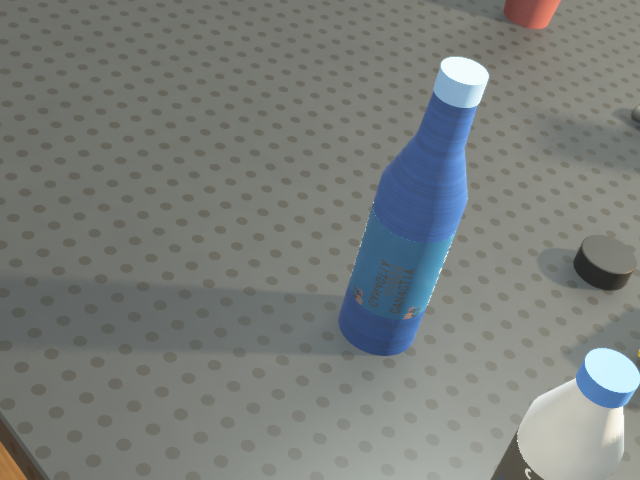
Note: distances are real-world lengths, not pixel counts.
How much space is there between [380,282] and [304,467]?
136 millimetres

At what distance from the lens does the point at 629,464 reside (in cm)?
70.3

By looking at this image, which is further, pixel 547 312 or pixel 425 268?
pixel 547 312

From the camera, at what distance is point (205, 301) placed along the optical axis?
2.422 ft

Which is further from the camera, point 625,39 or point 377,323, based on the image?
point 625,39

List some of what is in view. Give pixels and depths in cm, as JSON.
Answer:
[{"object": "bottle", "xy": [413, 218], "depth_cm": 64.5}]

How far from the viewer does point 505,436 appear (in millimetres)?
699

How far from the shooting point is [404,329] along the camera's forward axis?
2.354 ft

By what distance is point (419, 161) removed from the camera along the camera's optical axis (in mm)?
632

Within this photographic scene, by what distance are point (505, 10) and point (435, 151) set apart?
0.607m

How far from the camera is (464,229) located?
33.93 inches

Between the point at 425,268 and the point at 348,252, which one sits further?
the point at 348,252

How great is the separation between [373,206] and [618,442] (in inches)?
8.99

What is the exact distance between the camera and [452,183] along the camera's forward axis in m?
0.637

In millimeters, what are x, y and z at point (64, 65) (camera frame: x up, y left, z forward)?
(163, 238, 925)

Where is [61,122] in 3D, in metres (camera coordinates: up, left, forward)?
(0.102, 0.225, 0.861)

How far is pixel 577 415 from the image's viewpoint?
0.527 meters

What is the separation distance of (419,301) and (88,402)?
237 mm
